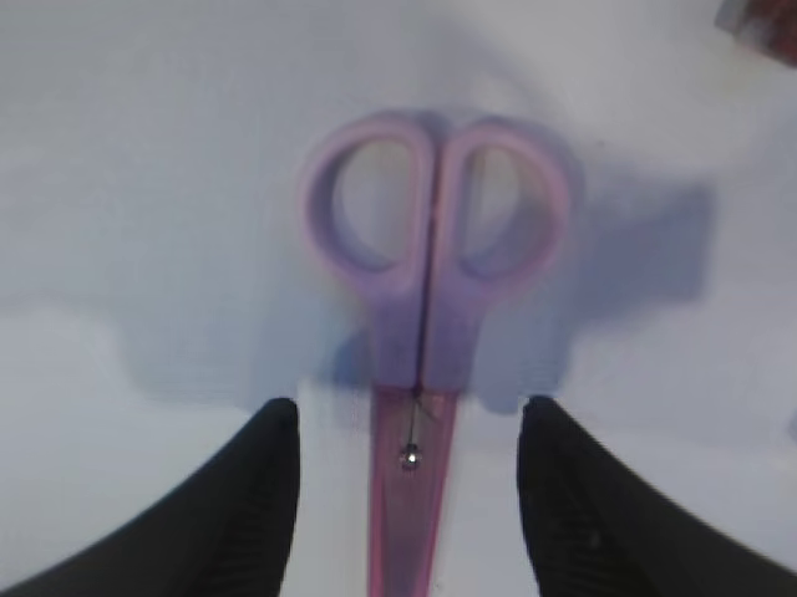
To face the pink scissors head-on, the hand should translate 0.003 m right and 0.024 m up.
The approach-axis offset between the TCP and the pink scissors is 0.012 m.
